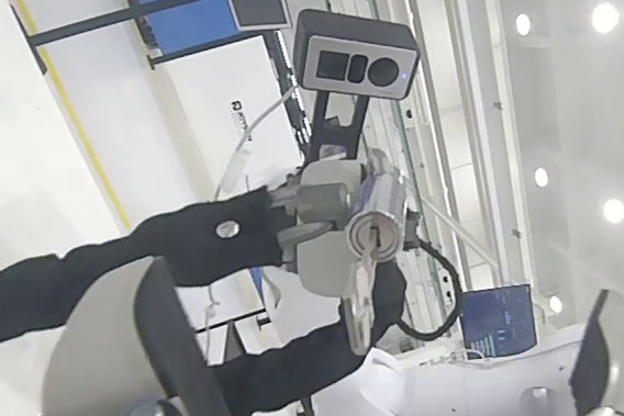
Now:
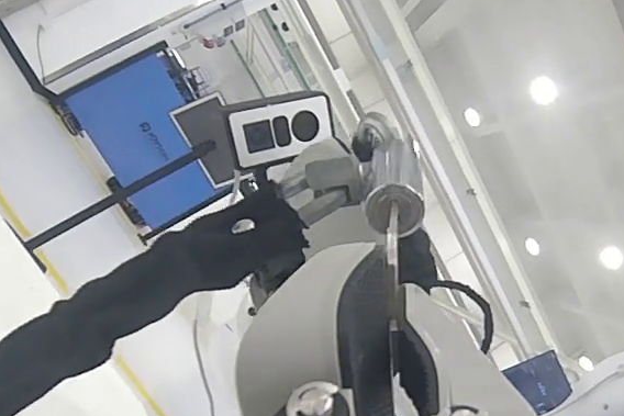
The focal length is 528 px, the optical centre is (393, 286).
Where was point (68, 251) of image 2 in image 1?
[73, 58]
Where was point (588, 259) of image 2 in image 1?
[590, 205]
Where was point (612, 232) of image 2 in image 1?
[623, 185]
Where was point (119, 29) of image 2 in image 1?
out of view
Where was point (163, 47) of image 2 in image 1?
out of view
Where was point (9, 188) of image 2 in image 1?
out of view
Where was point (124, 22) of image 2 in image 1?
out of view
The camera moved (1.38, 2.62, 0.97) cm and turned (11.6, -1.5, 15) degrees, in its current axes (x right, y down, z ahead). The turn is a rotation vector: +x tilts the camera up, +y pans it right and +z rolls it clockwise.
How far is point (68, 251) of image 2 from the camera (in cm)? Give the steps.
In image 1: (73, 58)
Lens distortion: too large to triangulate
Depth by eye ≈ 333.5 cm
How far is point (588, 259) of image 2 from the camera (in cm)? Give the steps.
In image 1: (590, 205)
Lens distortion: small
Without the rotation = (590, 205) rotated by (-11.6, 1.5, -15) degrees = (588, 262)
Parallax in y = 262 - 259 = 3 px, too small to triangulate
Depth by eye ≈ 570.5 cm
